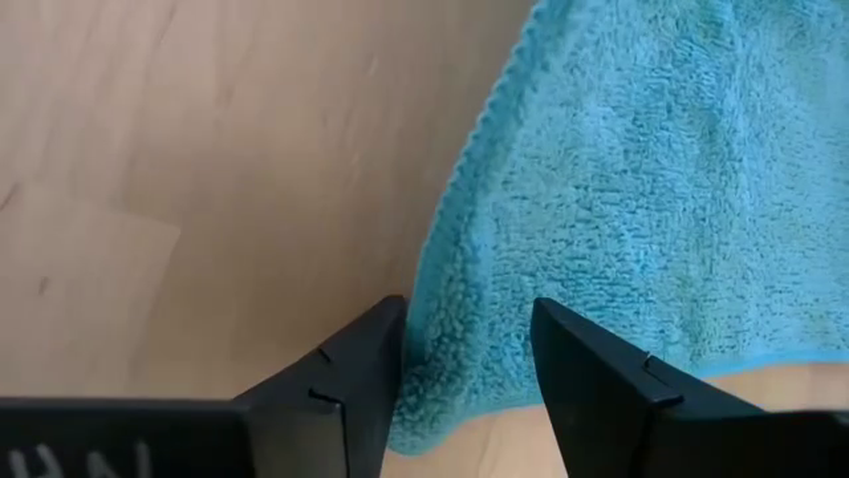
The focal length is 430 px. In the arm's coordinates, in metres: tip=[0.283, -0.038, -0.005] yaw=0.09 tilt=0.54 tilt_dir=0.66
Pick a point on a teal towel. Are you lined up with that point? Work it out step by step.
Teal towel: at (646, 198)
Where the gripper would land: (453, 312)
Gap right in the image: about 0.076 m
Gap up in the image: about 0.031 m
Image right, in the arm's axes = (cos(yaw), sin(yaw)) = (cos(0.09), sin(0.09)) = (0.996, 0.090)
Image up, in the arm's axes = (-sin(yaw), cos(yaw)) = (-0.090, 0.996)
Move = gap right * image right + gap up * image up = 0.076 * (0.996, 0.090) + 0.031 * (-0.090, 0.996) = (0.073, 0.038) m
New position = tip + move = (0.283, -0.038) + (0.073, 0.038) = (0.356, 0.000) m
Distance to move = sqrt(0.073^2 + 0.038^2) = 0.082 m
Lined up (within 0.02 m)? 0.082 >= 0.02, so no
